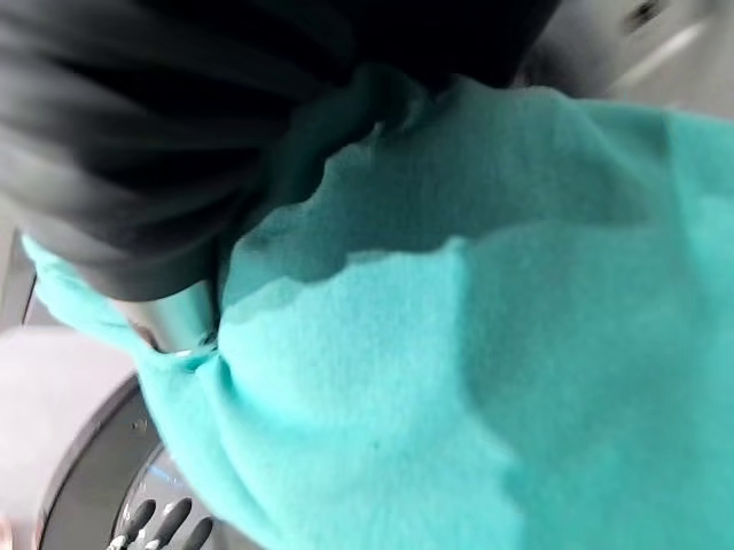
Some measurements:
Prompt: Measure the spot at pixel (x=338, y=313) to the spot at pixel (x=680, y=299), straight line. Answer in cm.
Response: 7.2 centimetres

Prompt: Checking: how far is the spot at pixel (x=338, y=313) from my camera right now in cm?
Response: 7.1 centimetres

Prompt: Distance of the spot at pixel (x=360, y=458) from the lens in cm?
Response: 7.0 centimetres

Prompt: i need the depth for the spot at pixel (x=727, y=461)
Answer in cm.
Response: 6.8 centimetres

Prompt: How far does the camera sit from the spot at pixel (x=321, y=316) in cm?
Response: 7.0 centimetres

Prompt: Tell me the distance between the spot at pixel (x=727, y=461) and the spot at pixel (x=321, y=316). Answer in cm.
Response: 8.3 centimetres

